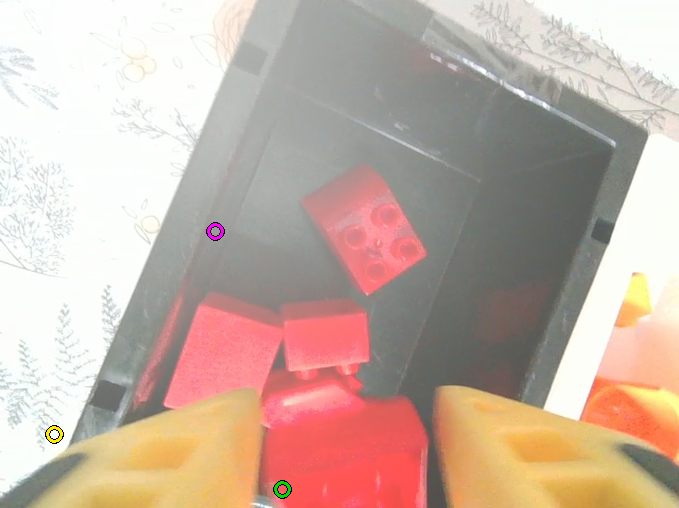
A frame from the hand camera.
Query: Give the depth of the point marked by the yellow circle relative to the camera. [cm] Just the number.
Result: 16.8
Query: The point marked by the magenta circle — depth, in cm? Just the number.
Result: 12.8
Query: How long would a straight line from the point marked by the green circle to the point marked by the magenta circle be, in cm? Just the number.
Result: 7.5
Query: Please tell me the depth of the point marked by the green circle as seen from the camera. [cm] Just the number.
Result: 9.3
